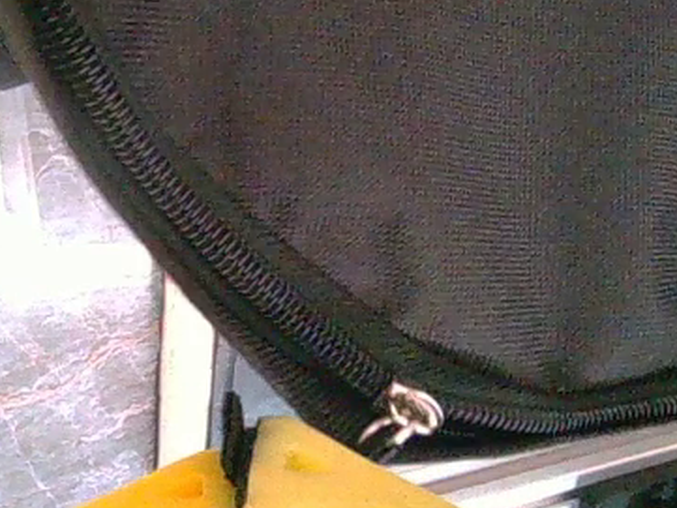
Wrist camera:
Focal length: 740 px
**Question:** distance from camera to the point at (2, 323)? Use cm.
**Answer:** 22.1 centimeters

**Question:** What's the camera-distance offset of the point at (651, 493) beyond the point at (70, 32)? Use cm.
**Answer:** 28.9 centimeters

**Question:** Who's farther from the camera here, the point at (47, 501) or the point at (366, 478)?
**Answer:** The point at (47, 501)

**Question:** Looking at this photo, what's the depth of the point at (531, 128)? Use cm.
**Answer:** 24.6 centimeters

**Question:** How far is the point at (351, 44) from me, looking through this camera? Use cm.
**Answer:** 20.8 centimeters

